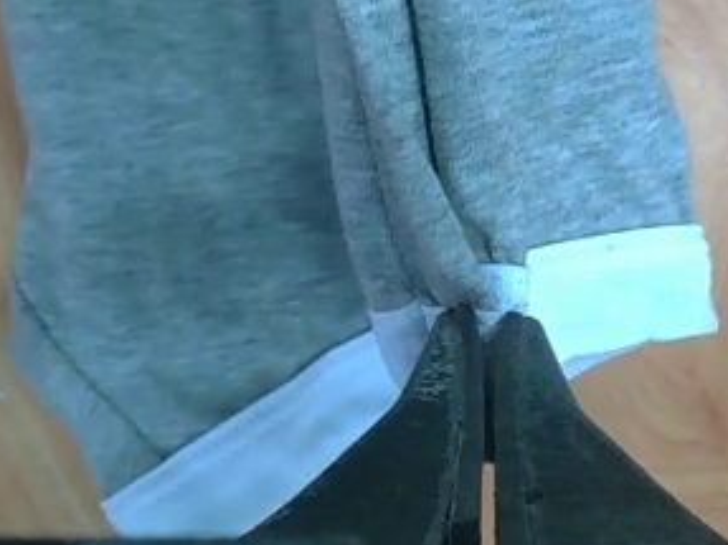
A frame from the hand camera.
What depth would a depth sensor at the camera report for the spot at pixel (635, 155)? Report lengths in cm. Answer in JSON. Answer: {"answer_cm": 16.7}
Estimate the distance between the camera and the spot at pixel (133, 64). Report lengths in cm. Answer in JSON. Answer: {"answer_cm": 18.8}
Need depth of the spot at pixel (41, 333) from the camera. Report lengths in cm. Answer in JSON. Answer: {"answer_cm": 20.3}
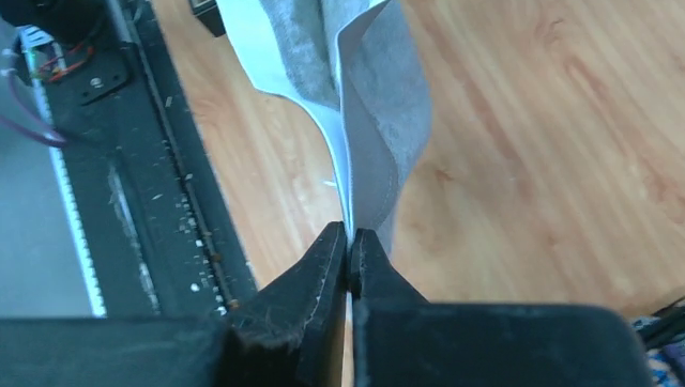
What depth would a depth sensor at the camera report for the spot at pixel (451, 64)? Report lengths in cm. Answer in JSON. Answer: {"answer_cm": 44.3}
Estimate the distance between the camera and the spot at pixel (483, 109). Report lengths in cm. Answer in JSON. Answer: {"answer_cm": 42.6}
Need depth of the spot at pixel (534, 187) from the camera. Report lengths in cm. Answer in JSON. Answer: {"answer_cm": 40.2}
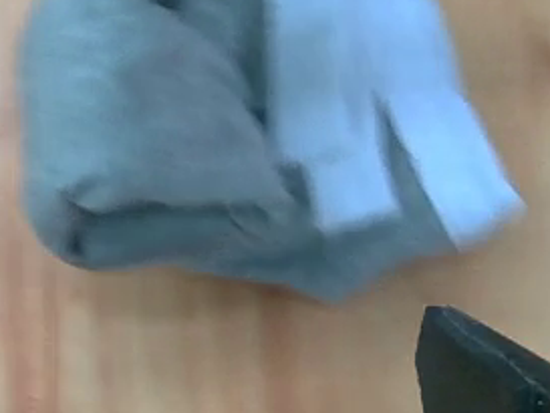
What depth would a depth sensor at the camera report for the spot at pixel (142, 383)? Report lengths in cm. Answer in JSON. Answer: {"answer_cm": 21.2}
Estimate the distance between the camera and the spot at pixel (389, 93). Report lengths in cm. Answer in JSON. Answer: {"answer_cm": 21.0}
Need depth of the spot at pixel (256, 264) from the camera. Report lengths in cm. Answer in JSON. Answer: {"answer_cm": 20.2}
